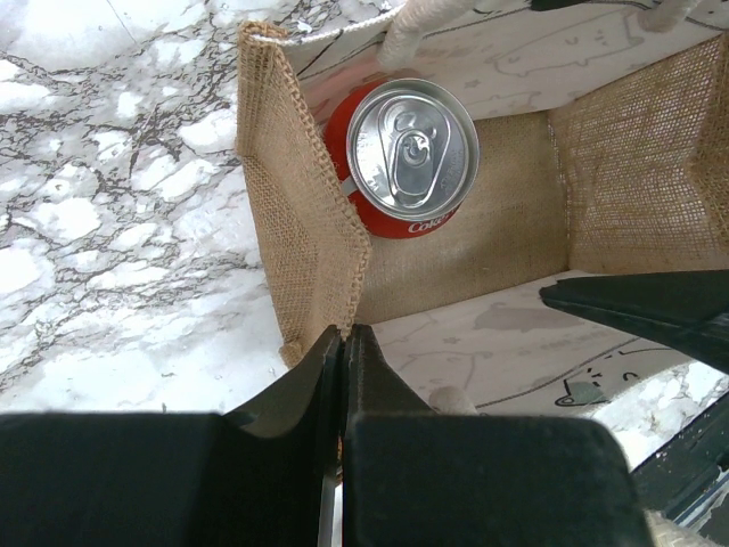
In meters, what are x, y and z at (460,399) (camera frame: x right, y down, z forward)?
(0.031, 0.041, 0.152)

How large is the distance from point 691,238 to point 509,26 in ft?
0.456

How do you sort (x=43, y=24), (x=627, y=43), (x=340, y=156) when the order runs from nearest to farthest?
1. (x=340, y=156)
2. (x=627, y=43)
3. (x=43, y=24)

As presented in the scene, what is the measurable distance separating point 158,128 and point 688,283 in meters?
0.259

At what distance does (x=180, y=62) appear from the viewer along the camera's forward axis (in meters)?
0.251

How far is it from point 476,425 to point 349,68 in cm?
14.4

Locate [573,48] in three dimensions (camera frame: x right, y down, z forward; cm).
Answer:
(9.5, -10.7, 20.5)

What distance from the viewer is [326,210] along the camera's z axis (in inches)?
5.54

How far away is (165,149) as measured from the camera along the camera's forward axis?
0.826 feet

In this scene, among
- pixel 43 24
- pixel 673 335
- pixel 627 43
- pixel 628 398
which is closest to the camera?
pixel 673 335

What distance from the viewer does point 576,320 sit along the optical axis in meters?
0.230

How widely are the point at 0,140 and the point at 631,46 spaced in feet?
1.036

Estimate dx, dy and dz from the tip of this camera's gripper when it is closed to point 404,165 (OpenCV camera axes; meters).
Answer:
(0.021, -0.061, 0.020)

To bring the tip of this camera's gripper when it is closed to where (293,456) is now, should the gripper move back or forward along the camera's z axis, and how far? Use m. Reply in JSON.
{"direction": "back", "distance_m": 0.105}

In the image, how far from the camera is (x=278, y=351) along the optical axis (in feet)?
0.886

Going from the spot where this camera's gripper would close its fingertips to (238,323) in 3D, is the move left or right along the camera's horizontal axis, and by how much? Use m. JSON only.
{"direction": "left", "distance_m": 0.071}

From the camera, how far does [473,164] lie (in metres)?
0.177

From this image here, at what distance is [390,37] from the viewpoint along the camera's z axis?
0.134 meters

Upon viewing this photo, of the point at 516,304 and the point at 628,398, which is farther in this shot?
the point at 628,398

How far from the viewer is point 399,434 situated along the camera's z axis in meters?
0.032

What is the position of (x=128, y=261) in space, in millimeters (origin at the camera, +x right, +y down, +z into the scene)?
(-135, -10, 249)

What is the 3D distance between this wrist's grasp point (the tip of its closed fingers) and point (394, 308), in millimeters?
144

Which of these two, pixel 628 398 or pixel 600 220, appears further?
pixel 628 398

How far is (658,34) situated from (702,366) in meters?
0.293

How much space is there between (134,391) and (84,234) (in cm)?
9.2

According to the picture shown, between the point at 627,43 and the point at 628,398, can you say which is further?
the point at 628,398

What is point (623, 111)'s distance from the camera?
243mm
